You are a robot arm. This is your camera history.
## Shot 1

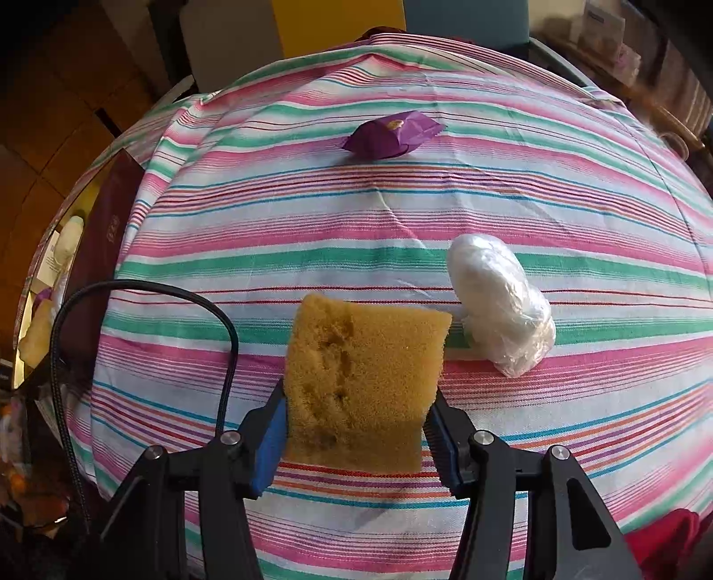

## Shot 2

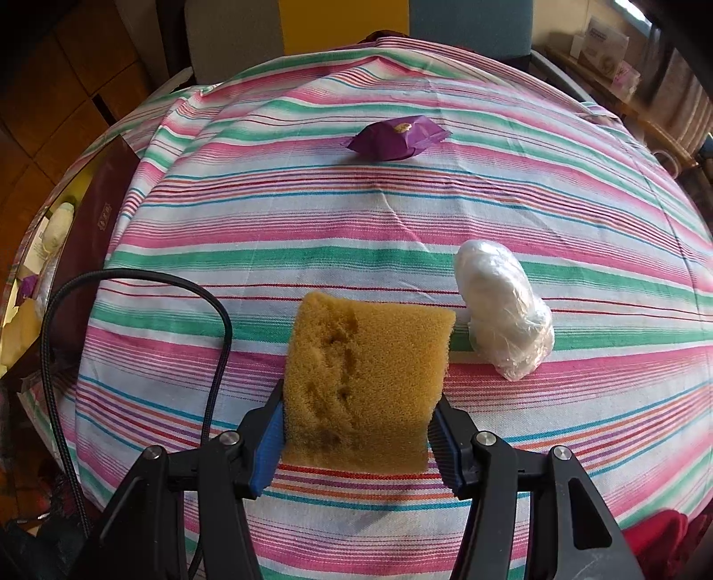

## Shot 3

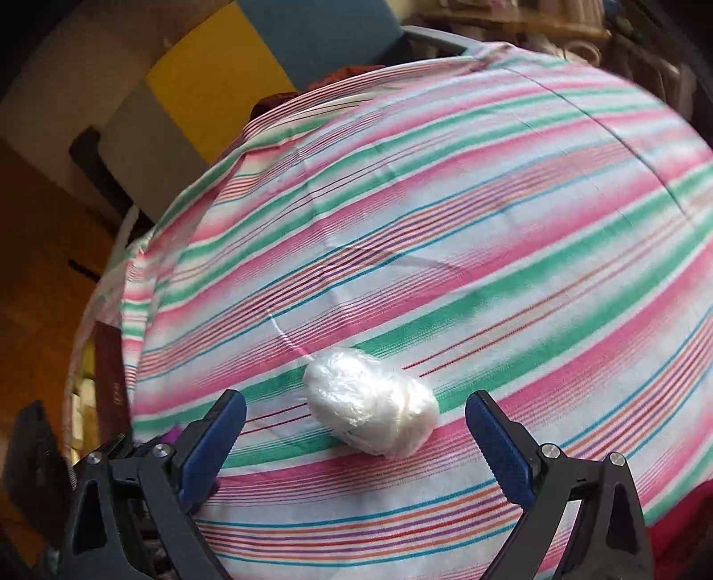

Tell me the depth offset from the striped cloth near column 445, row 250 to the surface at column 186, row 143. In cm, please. ~47.9 centimeters
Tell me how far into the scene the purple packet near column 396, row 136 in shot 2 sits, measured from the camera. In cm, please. ~14.9 centimeters
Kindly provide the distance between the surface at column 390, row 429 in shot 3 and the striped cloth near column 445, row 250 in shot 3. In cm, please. ~11.6 centimeters
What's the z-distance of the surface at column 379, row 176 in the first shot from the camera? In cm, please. ~17.4 centimeters
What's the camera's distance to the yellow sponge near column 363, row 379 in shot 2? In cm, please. ~9.6 centimeters
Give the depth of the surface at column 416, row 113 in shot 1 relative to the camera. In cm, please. ~15.0 centimeters
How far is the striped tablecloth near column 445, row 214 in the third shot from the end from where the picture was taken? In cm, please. ~15.5 centimeters
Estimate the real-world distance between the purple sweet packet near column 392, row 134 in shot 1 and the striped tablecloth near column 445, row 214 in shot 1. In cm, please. ~6.3 centimeters
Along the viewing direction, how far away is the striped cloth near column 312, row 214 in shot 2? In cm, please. ~16.7 centimeters
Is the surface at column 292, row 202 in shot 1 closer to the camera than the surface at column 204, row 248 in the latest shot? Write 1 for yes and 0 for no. 1
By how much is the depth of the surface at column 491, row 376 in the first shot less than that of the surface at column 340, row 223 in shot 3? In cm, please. 9.4 centimeters
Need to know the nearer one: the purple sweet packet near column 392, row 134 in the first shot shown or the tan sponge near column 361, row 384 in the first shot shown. the tan sponge
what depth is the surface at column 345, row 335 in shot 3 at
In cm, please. ~17.4 centimeters
